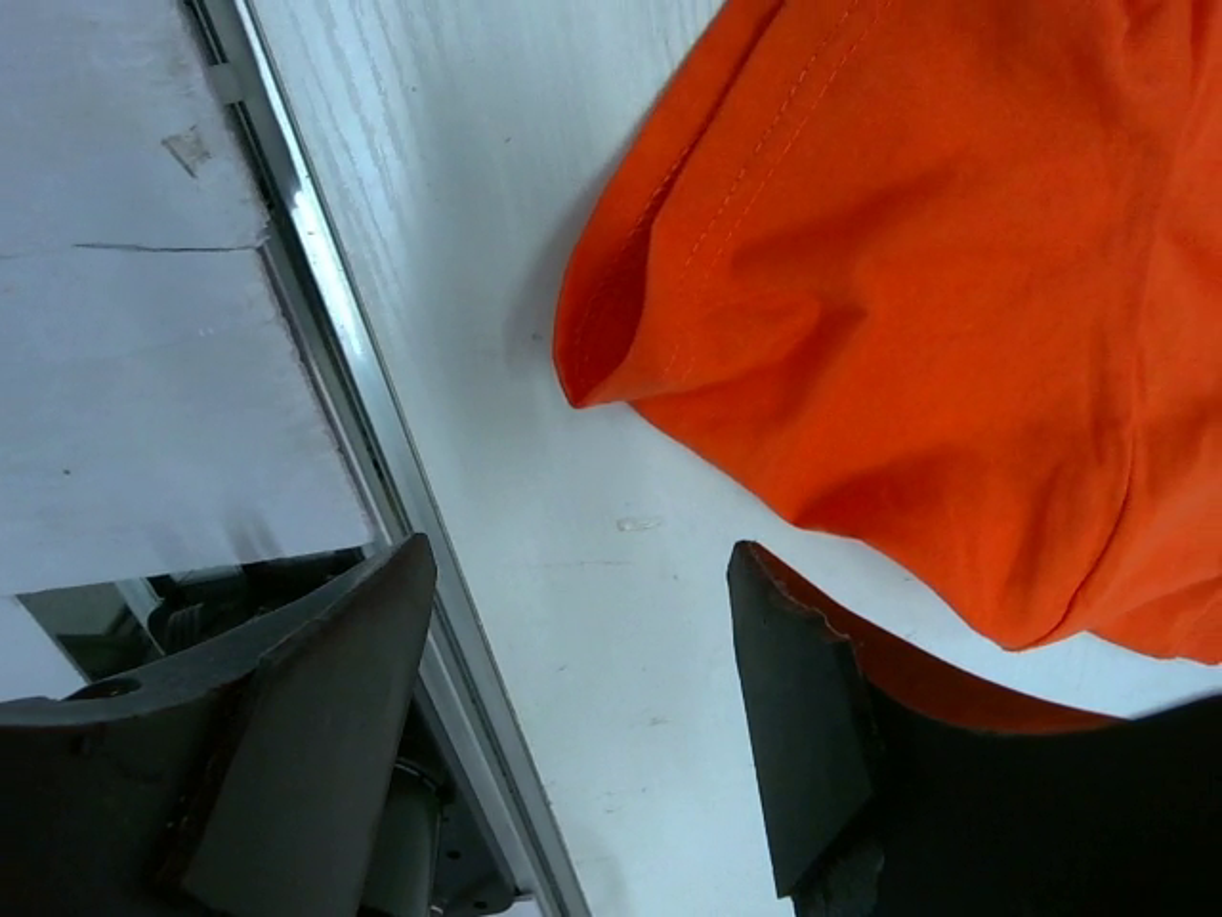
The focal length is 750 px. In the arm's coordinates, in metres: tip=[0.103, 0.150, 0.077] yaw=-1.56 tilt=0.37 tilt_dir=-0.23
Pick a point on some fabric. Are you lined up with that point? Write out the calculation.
Fabric: at (898, 262)
Going straight down, the gripper lands at: (568, 408)
Offset right in the picture ≈ 0.082 m
Offset up in the picture ≈ 0.041 m
Picture right, in the arm's axes = (cos(yaw), sin(yaw)) = (cos(-1.56), sin(-1.56)) = (0.011, -1.000)
Picture up, in the arm's axes = (-sin(yaw), cos(yaw)) = (1.000, 0.011)
Move = offset right * picture right + offset up * picture up = 0.082 * (0.011, -1.000) + 0.041 * (1.000, 0.011) = (0.042, -0.082) m
Target = tip + move = (0.103, 0.150) + (0.042, -0.082) = (0.145, 0.068) m
Length of the move = sqrt(0.042^2 + (-0.082)^2) = 0.092 m
Lined up (within 0.02 m)? 0.092 >= 0.02, so no
